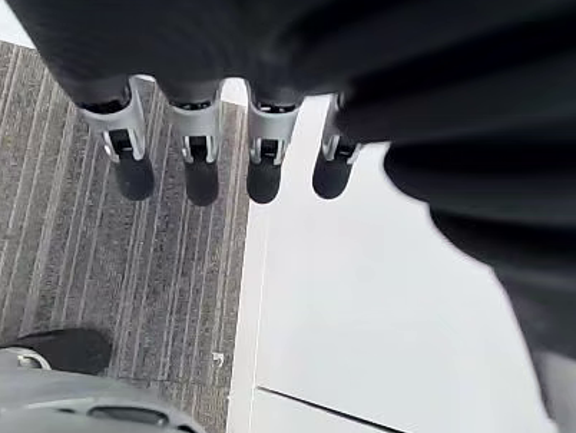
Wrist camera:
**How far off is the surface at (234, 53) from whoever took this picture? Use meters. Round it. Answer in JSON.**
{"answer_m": 0.08}

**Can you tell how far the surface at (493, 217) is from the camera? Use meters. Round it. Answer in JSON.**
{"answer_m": 0.08}

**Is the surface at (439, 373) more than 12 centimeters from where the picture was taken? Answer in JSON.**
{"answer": true}

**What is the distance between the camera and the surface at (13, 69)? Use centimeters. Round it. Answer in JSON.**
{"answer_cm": 55}

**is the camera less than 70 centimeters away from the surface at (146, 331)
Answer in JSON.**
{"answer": true}

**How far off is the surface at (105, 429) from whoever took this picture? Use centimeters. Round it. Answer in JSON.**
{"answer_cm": 14}

